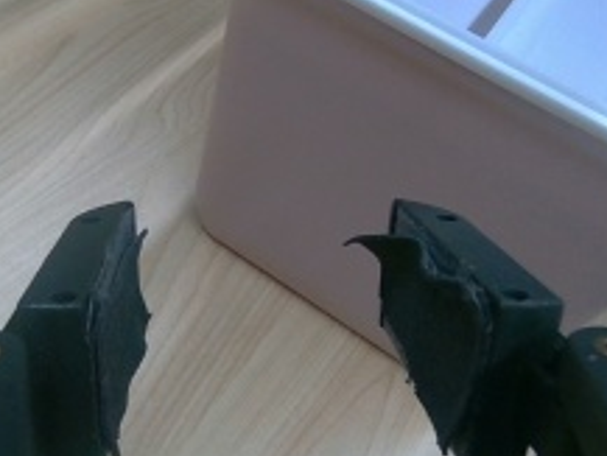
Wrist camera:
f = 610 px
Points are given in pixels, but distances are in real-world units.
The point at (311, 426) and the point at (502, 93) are 13.0 centimetres apart.
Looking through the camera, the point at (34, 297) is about 7.7 centimetres away.
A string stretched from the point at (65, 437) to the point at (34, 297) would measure 2.0 centimetres.
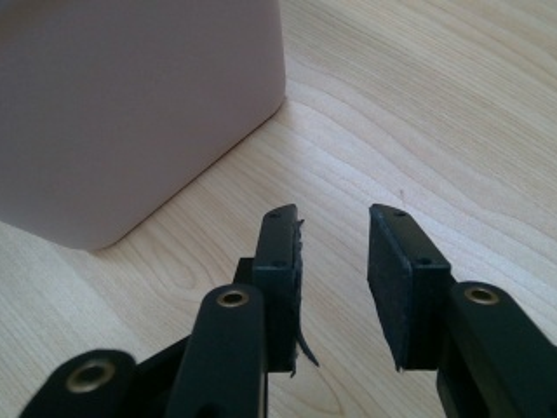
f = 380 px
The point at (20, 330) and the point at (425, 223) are 20.4 centimetres apart.
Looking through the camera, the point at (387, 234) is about 8.8 centimetres away.
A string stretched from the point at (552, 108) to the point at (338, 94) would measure 12.2 centimetres.
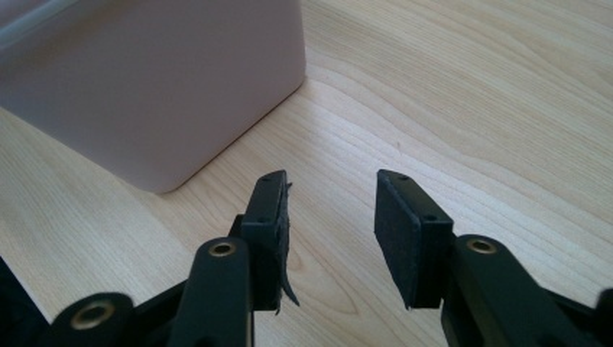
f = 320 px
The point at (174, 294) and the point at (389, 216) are 5.8 centimetres apart.
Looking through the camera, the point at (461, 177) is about 19.7 centimetres away.
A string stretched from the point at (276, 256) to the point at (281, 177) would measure 3.3 centimetres.
